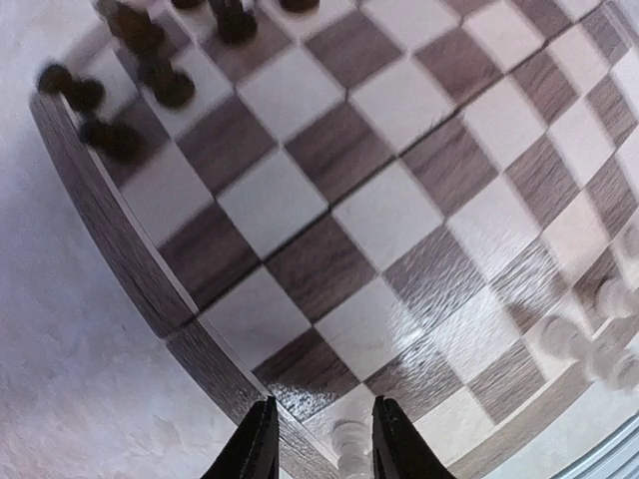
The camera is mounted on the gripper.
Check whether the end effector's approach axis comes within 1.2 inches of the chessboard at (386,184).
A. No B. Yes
A
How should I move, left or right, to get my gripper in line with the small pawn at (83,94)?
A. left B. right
A
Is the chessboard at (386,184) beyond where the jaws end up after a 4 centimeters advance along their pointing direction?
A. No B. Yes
B
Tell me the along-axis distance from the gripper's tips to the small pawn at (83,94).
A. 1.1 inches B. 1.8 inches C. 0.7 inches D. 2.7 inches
D
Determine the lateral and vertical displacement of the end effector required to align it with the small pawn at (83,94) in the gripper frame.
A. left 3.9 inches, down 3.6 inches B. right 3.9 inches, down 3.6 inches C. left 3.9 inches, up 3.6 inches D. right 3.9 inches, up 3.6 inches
C
